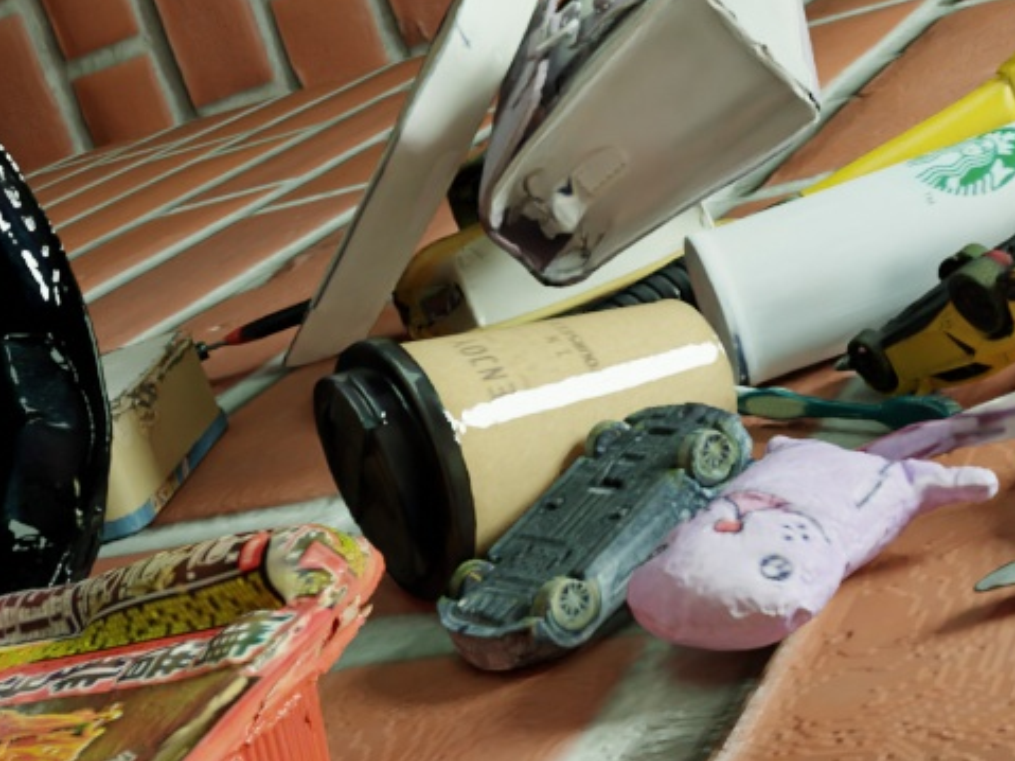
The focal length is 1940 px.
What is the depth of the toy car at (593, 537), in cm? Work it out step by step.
Opposite edges: (721, 408), (468, 664)
True size across the line of sight ≈ 11.4 cm
Apparent size = √((721 − 468)² + (664 − 408)²) = 360 px
Distance = focal length × true size / apparent size = 1940 × 11.4 / 360 = 61.4 cm
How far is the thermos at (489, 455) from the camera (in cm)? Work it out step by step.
Opposite edges: (356, 525), (697, 309)
True size across the line of sight ≈ 14.2 cm
Apparent size = √((697 − 356)² + (525 − 309)²) = 404 px
Distance = focal length × true size / apparent size = 1940 × 14.2 / 404 = 68.2 cm
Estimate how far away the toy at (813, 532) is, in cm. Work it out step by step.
Opposite edges: (630, 609), (996, 476)
True size across the line of sight ≈ 11.2 cm
Apparent size = √((996 − 630)² + (609 − 476)²) = 389 px
Distance = focal length × true size / apparent size = 1940 × 11.2 / 389 = 55.9 cm
